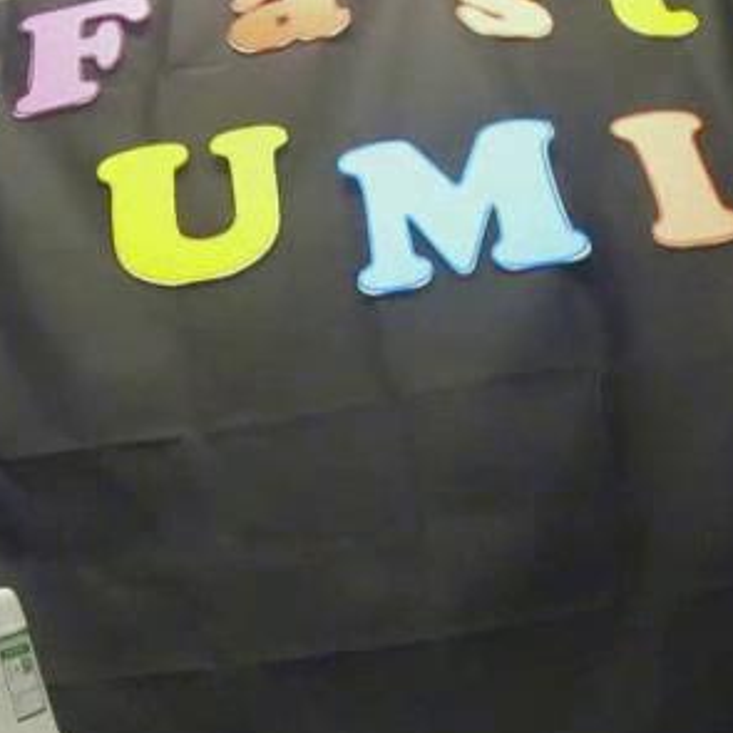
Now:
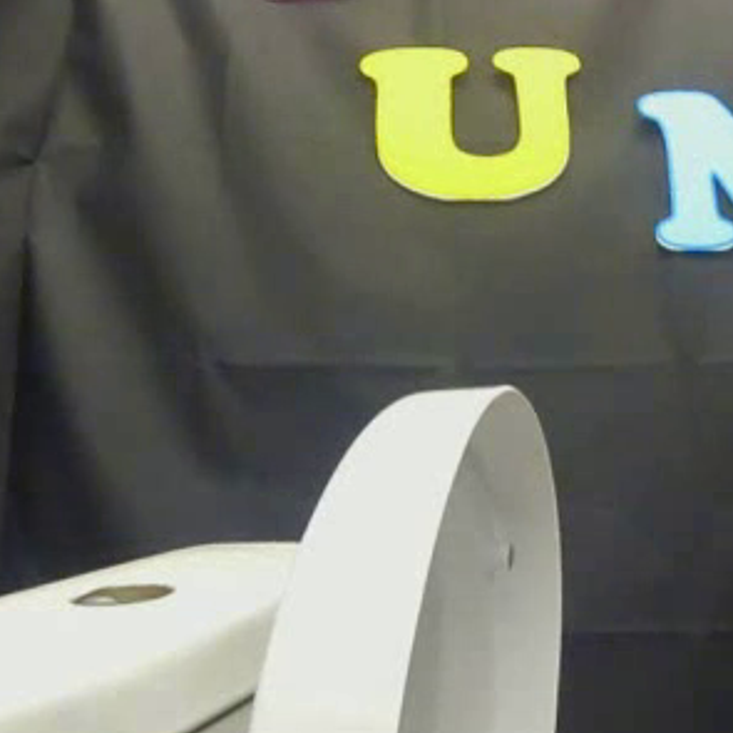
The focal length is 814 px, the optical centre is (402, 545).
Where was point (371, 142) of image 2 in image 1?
[109, 242]
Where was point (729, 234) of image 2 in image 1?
[425, 270]
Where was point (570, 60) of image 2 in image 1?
[278, 133]
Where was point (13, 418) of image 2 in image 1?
out of view
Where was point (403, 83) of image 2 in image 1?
[134, 182]
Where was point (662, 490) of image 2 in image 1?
[388, 515]
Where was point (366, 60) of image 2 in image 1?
[102, 166]
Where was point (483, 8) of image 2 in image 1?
[204, 96]
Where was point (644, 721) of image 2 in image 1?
[416, 727]
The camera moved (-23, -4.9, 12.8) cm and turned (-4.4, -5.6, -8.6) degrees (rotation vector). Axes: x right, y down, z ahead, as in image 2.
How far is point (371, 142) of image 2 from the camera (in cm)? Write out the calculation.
Same point in image 1: (109, 242)
Lens distortion: too large to triangulate
Estimated depth ≈ 104.9 cm
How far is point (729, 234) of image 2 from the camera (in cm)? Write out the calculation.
Same point in image 1: (425, 270)
Lens distortion: too large to triangulate
Estimated depth ≈ 99.8 cm
